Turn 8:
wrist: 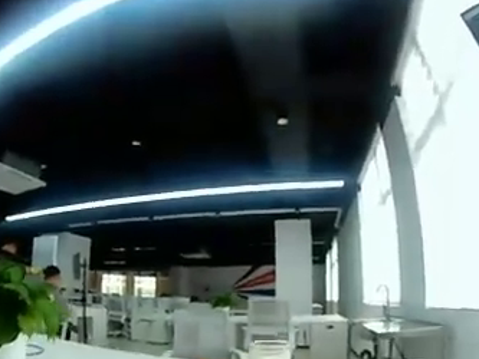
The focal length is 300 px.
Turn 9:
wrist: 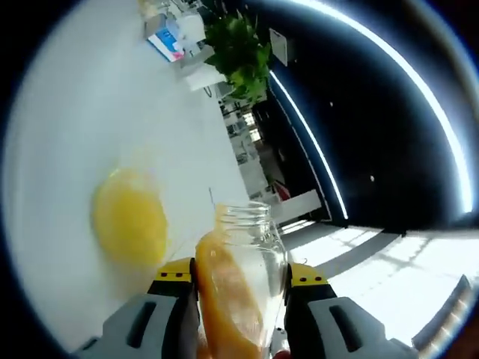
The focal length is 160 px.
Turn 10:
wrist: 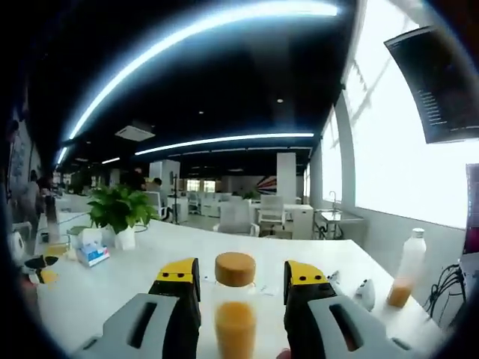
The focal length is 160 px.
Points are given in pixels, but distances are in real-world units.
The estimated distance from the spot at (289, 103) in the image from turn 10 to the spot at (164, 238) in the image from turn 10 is 2.97 m.
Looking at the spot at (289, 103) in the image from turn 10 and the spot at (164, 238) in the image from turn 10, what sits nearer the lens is the spot at (164, 238) in the image from turn 10.
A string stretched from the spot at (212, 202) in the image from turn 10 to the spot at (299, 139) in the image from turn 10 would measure 3.27 m.
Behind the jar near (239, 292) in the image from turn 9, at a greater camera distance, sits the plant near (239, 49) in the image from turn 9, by 0.27 m.
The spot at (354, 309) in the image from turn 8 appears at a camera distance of 4.10 m.
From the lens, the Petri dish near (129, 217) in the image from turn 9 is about 0.12 m away.
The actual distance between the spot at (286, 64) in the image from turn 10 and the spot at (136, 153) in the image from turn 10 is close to 5.53 m.
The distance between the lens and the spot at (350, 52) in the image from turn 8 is 2.21 m.
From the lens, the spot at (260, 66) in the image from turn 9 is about 0.38 m away.
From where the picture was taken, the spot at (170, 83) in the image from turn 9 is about 0.30 m away.
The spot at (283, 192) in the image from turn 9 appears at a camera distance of 5.16 m.
